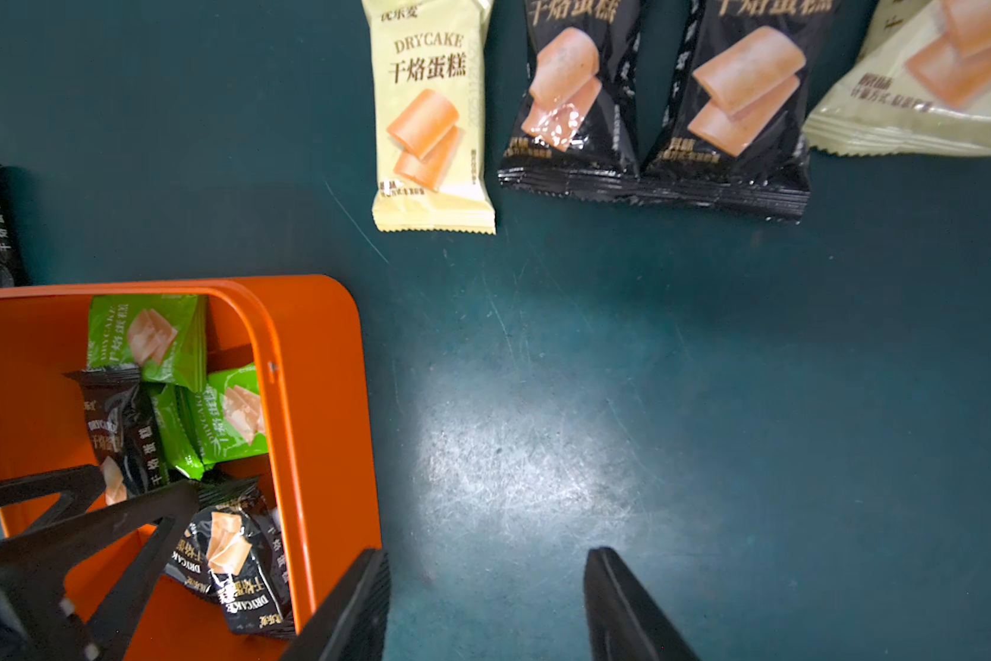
[request] Name the side of the black packet at column 590, row 172 where the pale yellow packet at column 930, row 95 isn't, right or left.
[reply] left
[request] Suppose each object is pasted where the other one was. Is the black packet at column 590, row 172 now to the left or right of the pale yellow packet at column 930, row 95?
[reply] right
